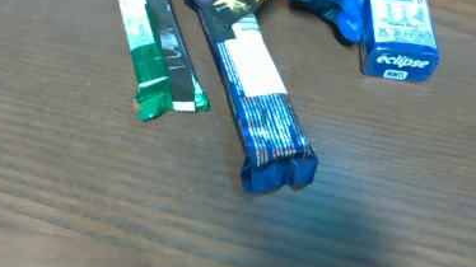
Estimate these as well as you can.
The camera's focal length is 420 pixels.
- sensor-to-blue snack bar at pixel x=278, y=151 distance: 193 millimeters
